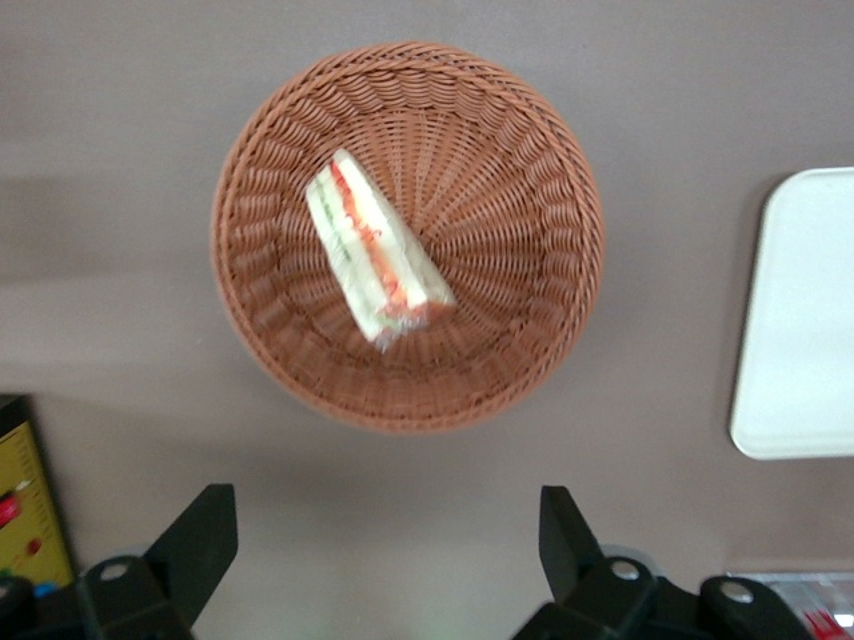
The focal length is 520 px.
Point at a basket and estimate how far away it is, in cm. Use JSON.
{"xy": [534, 335], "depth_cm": 42.7}
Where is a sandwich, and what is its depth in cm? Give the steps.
Location: (376, 248)
Edge pixels: (331, 270), (403, 222)
Apparent size = sqrt((403 - 331)^2 + (270 - 222)^2) = 87 px
Actual size: about 5.9 cm
Depth = focal length * actual size / apparent size = 520 * 5.9 / 87 = 35.3 cm
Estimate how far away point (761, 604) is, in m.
0.092
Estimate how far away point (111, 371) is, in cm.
47.8
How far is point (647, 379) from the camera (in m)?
0.478
